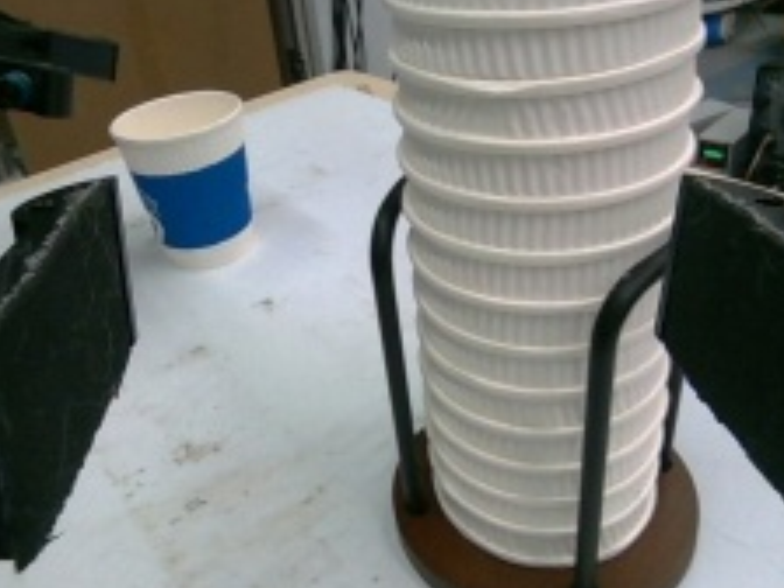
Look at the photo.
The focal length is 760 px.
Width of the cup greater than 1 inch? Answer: yes
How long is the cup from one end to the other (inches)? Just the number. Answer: 5
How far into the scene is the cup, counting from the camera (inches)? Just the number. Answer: 18
